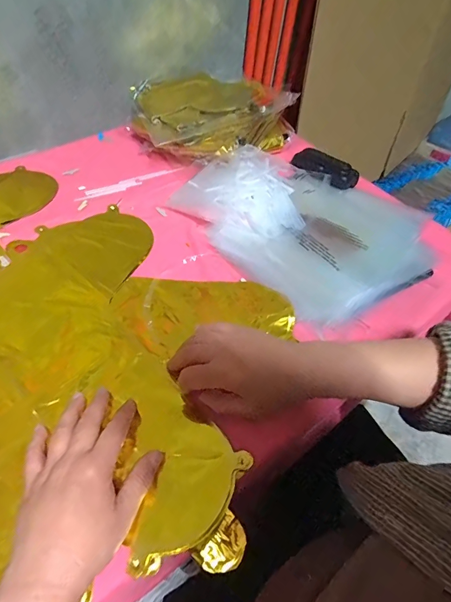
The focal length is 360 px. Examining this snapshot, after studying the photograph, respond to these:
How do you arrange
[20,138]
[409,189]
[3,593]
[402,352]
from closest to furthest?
1. [3,593]
2. [402,352]
3. [20,138]
4. [409,189]

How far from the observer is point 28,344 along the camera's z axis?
39.5 cm

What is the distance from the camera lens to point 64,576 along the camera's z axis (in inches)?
9.06

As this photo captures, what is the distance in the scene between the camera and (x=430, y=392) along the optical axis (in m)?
0.318

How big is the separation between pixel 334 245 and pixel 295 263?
66 millimetres

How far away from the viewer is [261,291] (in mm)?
435

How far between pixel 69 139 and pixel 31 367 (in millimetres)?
417

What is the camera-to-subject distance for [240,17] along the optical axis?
0.674 meters

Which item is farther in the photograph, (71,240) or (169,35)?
(169,35)

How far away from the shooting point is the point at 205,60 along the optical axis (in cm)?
68.7

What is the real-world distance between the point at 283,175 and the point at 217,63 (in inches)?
13.53

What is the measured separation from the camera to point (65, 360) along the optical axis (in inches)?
15.26

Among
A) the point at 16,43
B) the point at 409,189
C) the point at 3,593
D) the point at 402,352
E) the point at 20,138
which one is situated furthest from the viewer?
the point at 409,189

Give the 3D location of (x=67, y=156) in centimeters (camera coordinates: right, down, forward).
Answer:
(-27.0, -24.7, 61.3)

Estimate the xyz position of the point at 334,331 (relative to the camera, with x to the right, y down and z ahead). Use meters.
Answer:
(0.125, 0.035, 0.412)

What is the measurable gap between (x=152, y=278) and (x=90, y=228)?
0.438 feet

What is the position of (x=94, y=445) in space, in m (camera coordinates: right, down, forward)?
(-0.110, 0.121, 0.299)

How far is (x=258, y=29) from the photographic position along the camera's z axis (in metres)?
0.706

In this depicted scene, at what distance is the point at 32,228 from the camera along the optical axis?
0.496 metres

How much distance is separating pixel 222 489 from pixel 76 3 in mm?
656

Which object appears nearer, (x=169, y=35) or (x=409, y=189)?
(x=169, y=35)

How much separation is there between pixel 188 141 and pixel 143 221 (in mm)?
152

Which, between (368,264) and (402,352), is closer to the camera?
(402,352)
